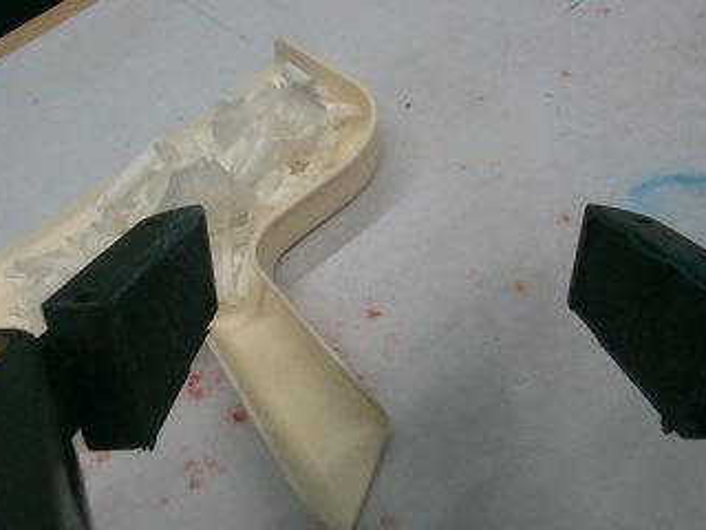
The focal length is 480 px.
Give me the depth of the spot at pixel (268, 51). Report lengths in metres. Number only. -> 0.251
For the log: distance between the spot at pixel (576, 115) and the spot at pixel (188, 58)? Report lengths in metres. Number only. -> 0.206
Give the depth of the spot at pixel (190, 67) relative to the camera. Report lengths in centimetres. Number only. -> 26.2
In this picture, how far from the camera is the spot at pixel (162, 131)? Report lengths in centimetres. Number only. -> 23.6
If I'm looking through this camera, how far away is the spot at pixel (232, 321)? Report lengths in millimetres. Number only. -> 164
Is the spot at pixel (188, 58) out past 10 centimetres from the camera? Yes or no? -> yes
